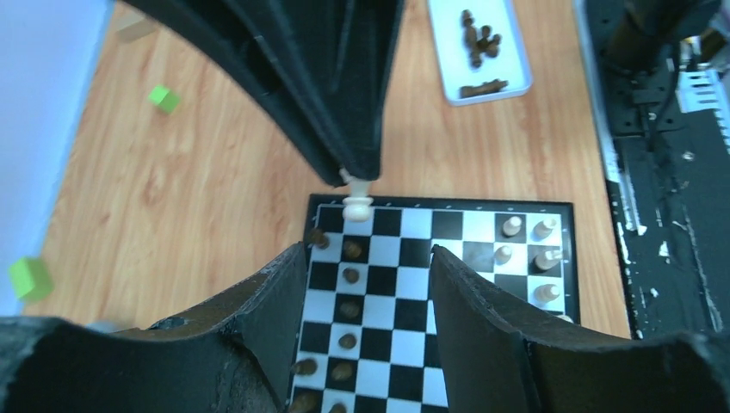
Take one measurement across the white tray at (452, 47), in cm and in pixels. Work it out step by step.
True span ≈ 10.3 cm
Edge pixels: (437, 54), (521, 39)
Span in pixels = √((521 − 437)² + (54 − 39)²) = 85 px
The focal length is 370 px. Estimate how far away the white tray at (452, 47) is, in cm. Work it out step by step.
Depth = focal length × true span ÷ span in pixels = 370 × 10.3 ÷ 85 = 44.8 cm
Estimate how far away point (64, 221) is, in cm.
50.4
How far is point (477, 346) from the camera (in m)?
0.09
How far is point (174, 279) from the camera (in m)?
0.45
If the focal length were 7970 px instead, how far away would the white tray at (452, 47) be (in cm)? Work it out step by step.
Depth = focal length × true span ÷ span in pixels = 7970 × 10.3 ÷ 85 = 965.8 cm
